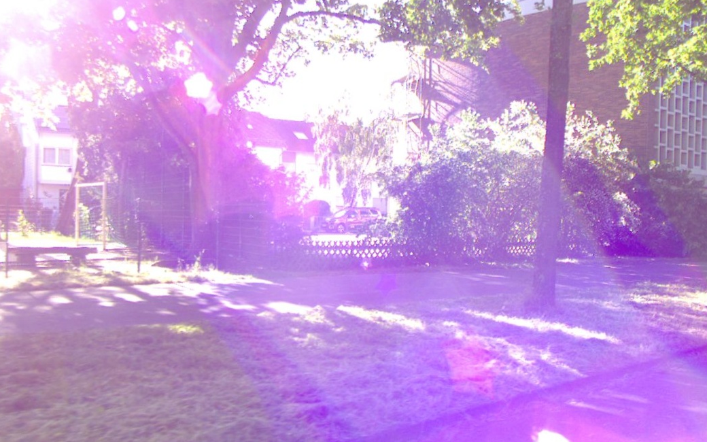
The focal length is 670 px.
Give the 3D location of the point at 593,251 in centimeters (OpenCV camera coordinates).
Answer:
(813, 98, 2331)

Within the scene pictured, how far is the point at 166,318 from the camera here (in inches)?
329

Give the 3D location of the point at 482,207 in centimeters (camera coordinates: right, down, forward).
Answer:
(335, -36, 1783)

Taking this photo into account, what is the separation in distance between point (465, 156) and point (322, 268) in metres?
5.17

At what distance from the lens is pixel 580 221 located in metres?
22.5

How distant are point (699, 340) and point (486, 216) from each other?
12081 millimetres

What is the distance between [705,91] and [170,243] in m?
22.5

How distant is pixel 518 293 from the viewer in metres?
11.2

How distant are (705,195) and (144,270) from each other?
2025 cm

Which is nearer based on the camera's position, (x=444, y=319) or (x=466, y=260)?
(x=444, y=319)

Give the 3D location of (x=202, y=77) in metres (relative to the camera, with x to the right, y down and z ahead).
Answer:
(-3.55, -3.24, 15.73)

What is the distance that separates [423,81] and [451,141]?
16.7m

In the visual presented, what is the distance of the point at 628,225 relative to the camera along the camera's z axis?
78.3 ft

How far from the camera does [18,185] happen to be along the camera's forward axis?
167ft

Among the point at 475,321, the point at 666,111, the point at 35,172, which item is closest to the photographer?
the point at 475,321

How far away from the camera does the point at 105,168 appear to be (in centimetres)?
3021

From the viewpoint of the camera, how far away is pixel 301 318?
8405mm

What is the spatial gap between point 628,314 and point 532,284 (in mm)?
1323

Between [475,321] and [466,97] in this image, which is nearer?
[475,321]

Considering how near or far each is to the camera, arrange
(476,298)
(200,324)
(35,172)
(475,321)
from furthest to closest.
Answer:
(35,172) > (476,298) > (475,321) > (200,324)

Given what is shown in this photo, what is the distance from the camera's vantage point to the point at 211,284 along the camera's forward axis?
11.7 m

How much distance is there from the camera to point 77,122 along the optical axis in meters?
26.4

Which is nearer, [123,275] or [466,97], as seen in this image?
[123,275]
